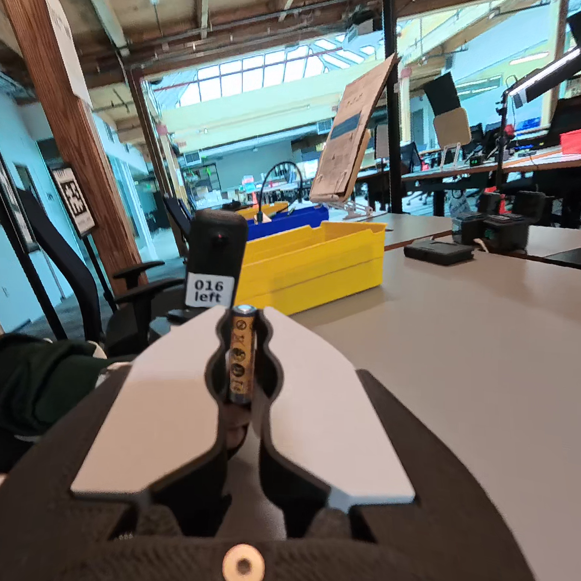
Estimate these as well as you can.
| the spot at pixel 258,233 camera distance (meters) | 0.95 |
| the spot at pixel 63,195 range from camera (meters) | 1.44 |
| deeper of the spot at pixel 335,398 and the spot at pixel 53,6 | spot at pixel 53,6 |
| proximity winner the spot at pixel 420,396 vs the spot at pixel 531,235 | spot at pixel 420,396 |
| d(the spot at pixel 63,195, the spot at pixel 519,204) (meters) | 1.60 |
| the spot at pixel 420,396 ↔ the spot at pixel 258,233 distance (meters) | 0.70 |
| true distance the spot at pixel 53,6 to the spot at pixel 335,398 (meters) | 2.22 |
